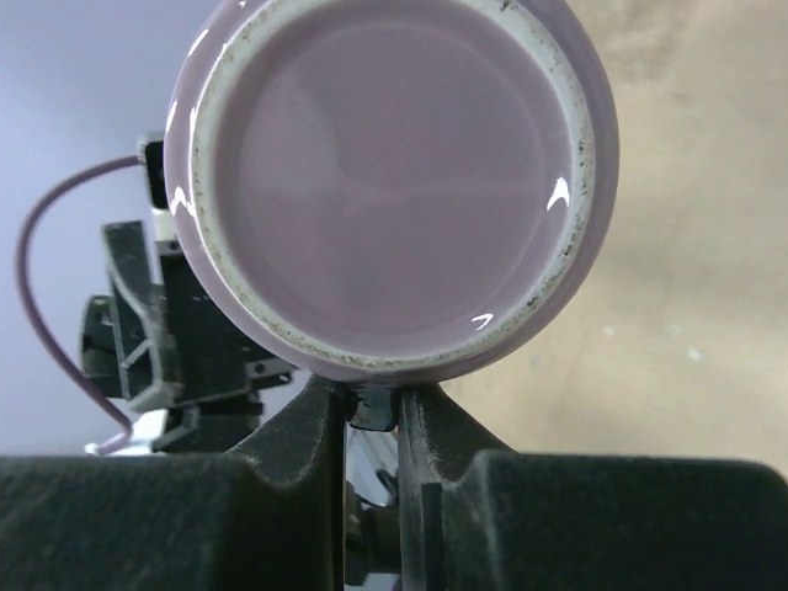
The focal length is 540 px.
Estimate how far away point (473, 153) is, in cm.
9.5
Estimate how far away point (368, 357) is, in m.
0.10
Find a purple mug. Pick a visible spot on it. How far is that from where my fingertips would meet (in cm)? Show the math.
Where the fingertips would meet: at (374, 359), depth ≈ 15.0 cm
Purple mug: at (390, 138), depth ≈ 9.5 cm
Forward = object depth - fingertip depth = 9.5 - 15.0 = -5.5 cm
Right of the fingertips ≈ 0.3 cm
Down from the fingertips ≈ -4.5 cm
Total distance = √(forward² + right² + down²) = √((-5.5)² + 0.3² + (-4.5)²) = 7.1 cm
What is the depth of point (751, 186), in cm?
29.2
